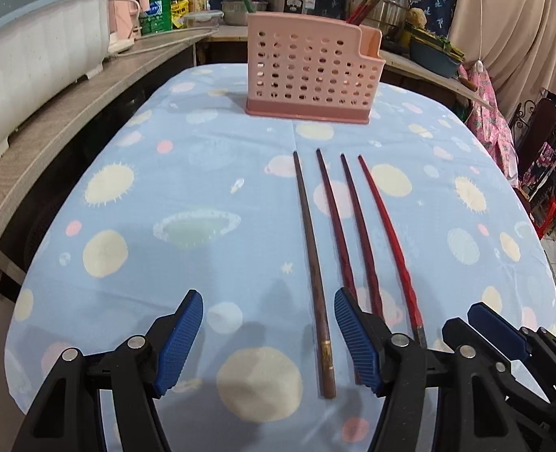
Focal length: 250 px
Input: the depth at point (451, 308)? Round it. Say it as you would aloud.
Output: Seventeen centimetres.
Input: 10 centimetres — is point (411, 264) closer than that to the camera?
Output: No.
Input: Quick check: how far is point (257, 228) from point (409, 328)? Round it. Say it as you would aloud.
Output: Fifteen centimetres.
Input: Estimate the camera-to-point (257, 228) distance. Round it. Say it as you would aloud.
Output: Twenty-one centimetres.
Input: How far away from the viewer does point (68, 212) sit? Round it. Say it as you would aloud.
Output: Nineteen centimetres.
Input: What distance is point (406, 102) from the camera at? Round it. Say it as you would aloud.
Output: Forty-three centimetres.
